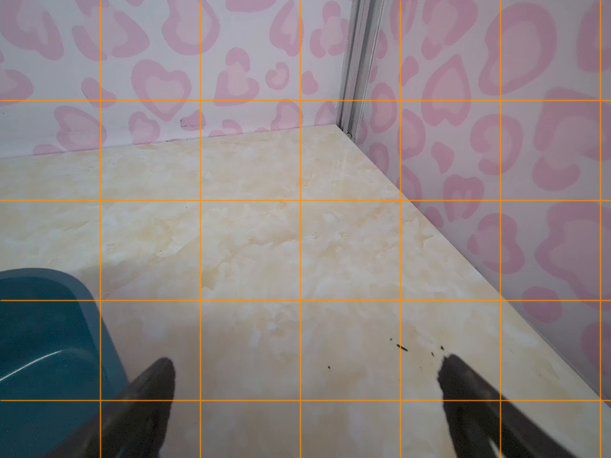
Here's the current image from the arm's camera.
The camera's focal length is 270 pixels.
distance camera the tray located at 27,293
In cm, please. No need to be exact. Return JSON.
{"value_cm": 15}
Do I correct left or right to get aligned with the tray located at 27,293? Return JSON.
{"value": "left"}
